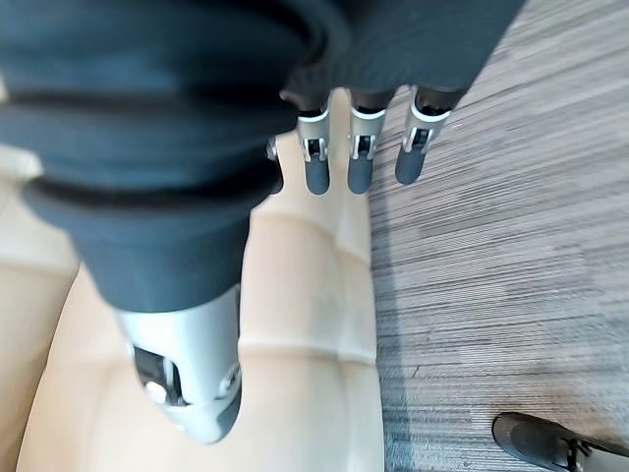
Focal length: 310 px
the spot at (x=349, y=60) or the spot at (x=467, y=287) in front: The spot at (x=349, y=60).
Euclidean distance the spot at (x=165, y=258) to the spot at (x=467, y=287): 0.668 metres.
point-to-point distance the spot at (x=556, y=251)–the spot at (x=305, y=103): 0.645 metres.
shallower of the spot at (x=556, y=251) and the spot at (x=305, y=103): The spot at (x=305, y=103).
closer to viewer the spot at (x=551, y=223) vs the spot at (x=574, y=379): The spot at (x=574, y=379).
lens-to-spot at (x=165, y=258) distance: 0.056 metres.
